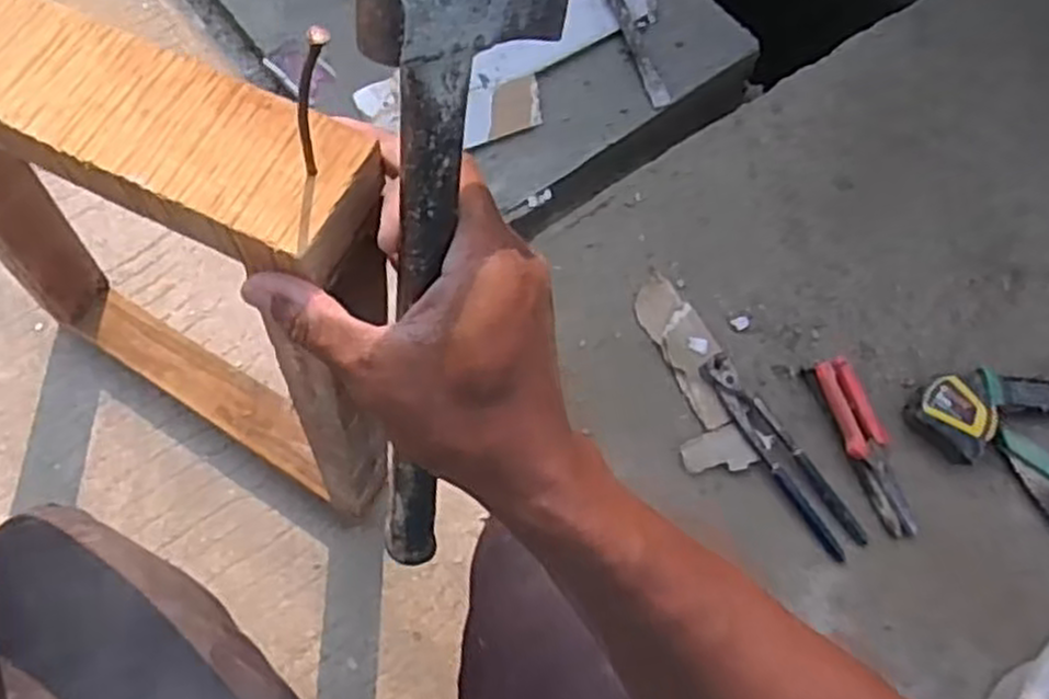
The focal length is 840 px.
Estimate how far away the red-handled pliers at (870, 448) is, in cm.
84.0
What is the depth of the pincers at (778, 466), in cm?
83.8
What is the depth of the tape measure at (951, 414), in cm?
83.9
